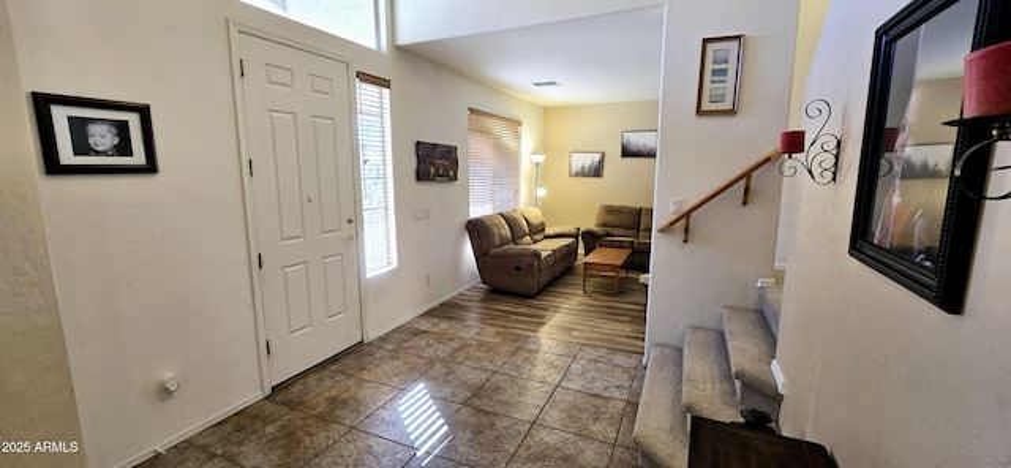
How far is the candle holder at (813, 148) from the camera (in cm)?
163.7
